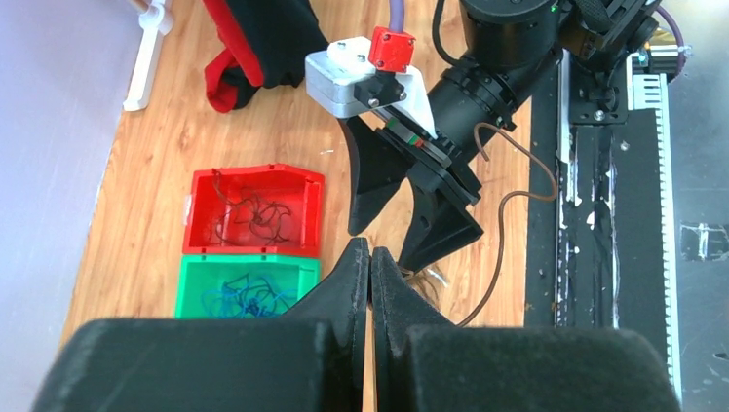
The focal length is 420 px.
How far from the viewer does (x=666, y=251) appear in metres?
0.493

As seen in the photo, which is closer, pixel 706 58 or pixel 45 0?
pixel 706 58

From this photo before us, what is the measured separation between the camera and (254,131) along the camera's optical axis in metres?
0.684

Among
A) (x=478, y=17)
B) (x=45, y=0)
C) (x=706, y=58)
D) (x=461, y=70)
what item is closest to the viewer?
(x=478, y=17)

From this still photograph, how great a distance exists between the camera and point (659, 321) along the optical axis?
1.571 feet

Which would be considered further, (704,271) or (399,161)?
(704,271)

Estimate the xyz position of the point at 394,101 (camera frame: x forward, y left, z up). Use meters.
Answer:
(0.233, -0.016, 0.058)

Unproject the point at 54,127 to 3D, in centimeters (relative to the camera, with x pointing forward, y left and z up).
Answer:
(65.2, 48.2, 12.3)

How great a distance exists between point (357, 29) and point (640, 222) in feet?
1.634

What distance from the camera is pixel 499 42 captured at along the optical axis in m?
0.234

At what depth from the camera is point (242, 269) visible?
0.626 meters

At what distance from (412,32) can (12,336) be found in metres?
0.748

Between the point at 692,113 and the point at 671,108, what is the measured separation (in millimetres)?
25

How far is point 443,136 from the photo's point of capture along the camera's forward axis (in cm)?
26.1

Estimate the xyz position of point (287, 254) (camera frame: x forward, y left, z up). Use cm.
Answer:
(54.6, 9.9, -6.3)

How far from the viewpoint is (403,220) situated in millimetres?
587

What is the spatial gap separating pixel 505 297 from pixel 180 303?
420mm

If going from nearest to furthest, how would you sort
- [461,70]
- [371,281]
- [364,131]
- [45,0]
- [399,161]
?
[371,281] → [461,70] → [364,131] → [399,161] → [45,0]

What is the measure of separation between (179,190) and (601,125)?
2.098ft

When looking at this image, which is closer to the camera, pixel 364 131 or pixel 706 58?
pixel 364 131

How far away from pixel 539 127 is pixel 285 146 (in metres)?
0.378

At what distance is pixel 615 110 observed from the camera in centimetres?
54.1

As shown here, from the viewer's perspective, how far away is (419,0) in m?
0.662
